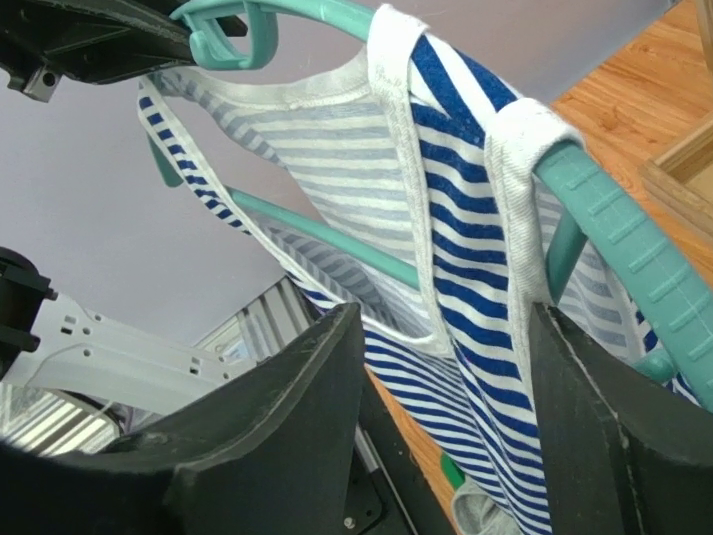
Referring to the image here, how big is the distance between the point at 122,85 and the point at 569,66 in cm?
59.9

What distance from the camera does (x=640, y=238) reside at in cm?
10.8

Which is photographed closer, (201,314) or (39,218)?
(39,218)

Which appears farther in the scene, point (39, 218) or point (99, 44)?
point (39, 218)

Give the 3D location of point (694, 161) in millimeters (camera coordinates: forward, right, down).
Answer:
(652, 367, -115)

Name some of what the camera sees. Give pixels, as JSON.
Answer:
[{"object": "striped strap", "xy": [478, 230]}]

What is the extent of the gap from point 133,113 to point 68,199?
131 mm

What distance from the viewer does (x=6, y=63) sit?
29.2 centimetres

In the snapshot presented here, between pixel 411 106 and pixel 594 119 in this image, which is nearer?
pixel 411 106

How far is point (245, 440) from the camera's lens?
75 mm

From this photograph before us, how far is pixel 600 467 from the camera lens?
0.227 feet

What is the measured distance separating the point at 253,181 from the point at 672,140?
513 mm

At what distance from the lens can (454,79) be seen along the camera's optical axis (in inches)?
5.34

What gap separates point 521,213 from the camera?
12.9 centimetres

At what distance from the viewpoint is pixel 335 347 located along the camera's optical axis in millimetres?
114

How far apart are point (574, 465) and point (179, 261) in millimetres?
847

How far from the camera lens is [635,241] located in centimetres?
10.8

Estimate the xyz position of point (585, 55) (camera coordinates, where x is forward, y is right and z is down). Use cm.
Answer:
(90.8, 34.0, -31.5)
